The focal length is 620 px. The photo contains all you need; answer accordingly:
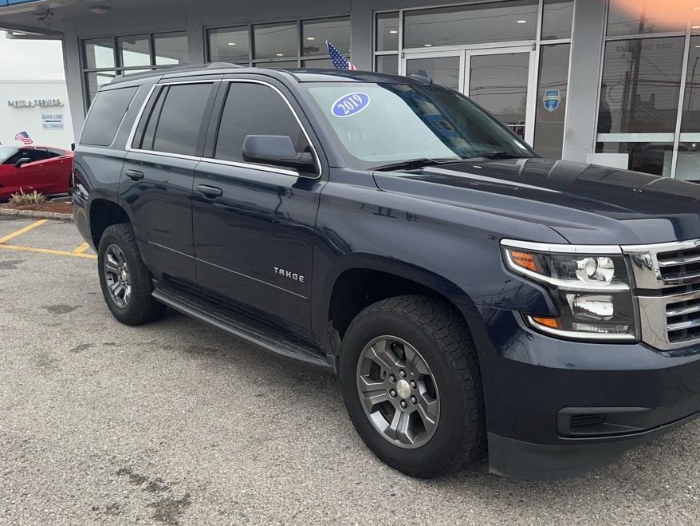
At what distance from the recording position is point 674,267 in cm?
239

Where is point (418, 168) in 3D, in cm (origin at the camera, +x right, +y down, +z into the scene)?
(36, -50, 323)

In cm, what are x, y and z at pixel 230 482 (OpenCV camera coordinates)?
(-57, 104, 292)

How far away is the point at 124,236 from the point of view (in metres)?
4.89

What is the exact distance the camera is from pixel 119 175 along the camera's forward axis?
15.9 ft

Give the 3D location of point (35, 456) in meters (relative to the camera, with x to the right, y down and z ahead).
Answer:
(-1.61, 1.00, 3.16)

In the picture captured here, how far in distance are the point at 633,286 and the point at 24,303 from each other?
569cm

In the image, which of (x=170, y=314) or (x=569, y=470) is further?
(x=170, y=314)

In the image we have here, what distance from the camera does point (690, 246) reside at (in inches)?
95.2

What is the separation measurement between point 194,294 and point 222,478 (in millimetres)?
1702

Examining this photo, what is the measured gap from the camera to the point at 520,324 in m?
2.38

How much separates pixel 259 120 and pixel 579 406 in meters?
2.45

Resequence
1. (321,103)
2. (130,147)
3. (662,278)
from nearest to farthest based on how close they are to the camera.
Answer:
(662,278) < (321,103) < (130,147)

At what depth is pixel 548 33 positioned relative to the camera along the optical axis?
30.8ft

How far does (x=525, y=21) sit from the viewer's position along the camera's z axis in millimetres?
9537

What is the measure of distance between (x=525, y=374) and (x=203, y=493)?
1569 millimetres

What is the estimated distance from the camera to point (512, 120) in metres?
9.92

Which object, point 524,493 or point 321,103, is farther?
point 321,103

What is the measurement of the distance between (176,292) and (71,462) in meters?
1.68

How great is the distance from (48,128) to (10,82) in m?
3.21

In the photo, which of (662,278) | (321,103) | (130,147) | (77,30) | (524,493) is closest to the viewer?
(662,278)

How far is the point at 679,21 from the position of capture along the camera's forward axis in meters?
8.64

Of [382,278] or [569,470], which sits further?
[382,278]
